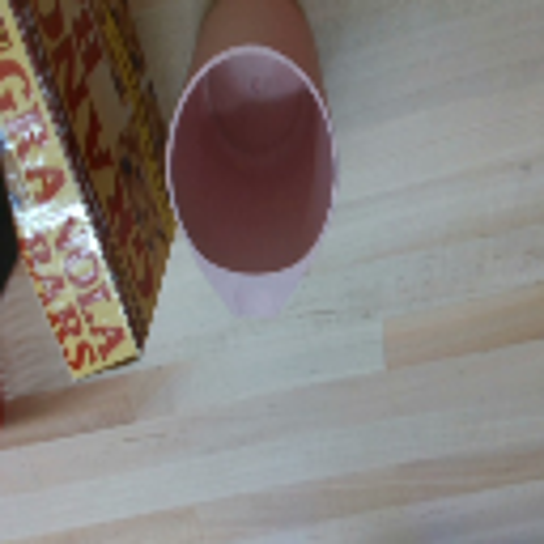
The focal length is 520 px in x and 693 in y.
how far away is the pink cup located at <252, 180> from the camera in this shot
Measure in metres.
0.304 metres

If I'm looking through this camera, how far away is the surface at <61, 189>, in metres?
0.202 metres

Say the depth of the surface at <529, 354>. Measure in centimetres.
38.0 centimetres

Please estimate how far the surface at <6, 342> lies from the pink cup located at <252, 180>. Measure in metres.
0.205 metres

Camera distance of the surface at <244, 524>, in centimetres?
44.2 centimetres

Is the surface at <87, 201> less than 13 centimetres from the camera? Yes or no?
No

